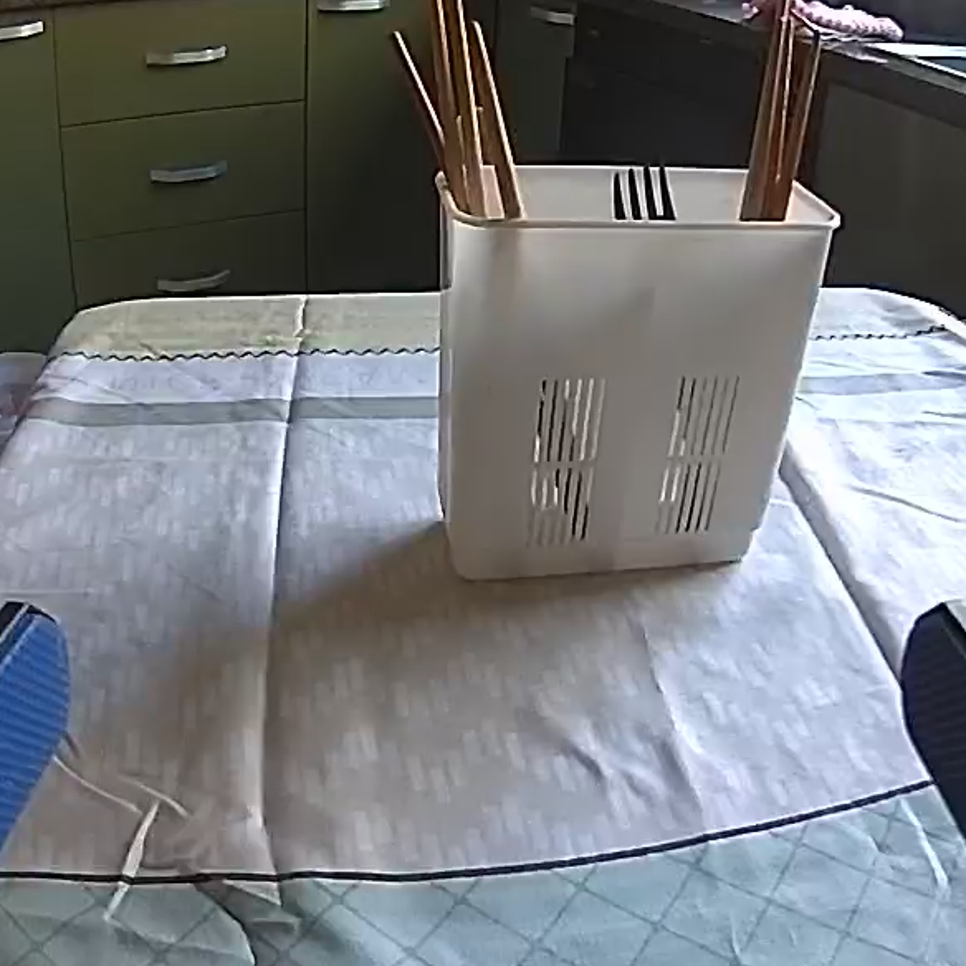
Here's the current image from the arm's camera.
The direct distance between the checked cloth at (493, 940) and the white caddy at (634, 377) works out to 206 mm.
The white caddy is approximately 141 mm in width.
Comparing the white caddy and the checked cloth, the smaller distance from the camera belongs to the checked cloth.
